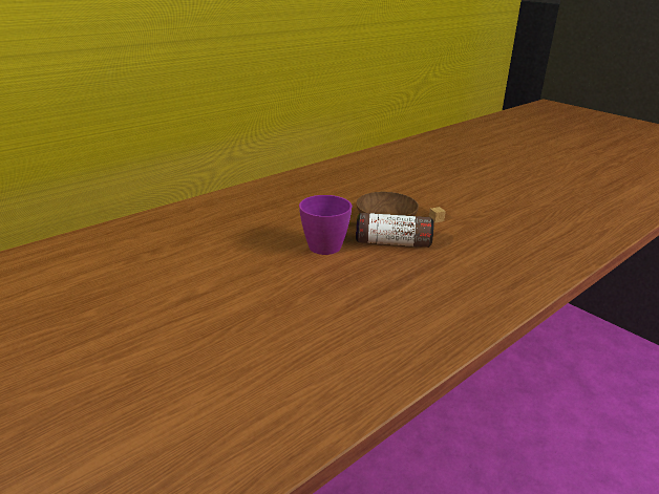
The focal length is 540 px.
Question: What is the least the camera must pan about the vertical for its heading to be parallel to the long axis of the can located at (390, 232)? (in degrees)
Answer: 84

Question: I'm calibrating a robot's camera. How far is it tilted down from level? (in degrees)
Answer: 29

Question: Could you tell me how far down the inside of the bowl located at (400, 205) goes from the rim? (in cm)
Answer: 3

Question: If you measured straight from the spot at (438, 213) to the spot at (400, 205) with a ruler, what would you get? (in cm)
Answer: 8

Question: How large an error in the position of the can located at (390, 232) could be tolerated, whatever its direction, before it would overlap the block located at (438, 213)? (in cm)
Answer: 7

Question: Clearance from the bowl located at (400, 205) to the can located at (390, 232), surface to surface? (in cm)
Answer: 1

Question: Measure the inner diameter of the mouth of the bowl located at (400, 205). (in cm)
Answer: 12

